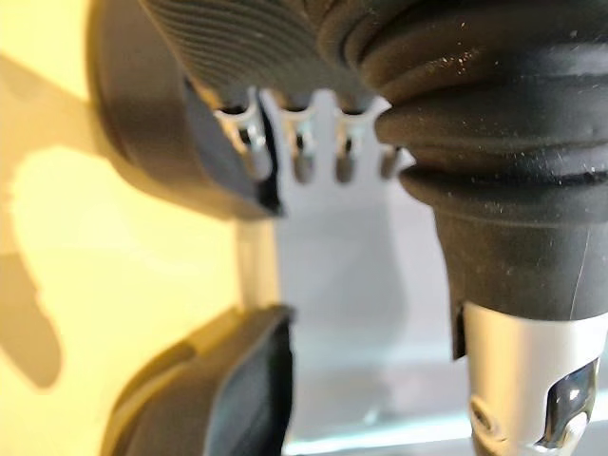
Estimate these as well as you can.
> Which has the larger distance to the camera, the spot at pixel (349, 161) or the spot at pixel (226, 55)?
the spot at pixel (349, 161)
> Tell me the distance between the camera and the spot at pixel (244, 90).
9.8 centimetres
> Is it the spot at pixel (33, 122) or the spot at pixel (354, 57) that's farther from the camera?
the spot at pixel (33, 122)
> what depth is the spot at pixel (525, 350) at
5.8 centimetres
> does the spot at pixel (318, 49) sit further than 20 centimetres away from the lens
no
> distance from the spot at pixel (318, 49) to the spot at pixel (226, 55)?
2.7 centimetres
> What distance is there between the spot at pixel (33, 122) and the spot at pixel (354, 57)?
11.3 centimetres
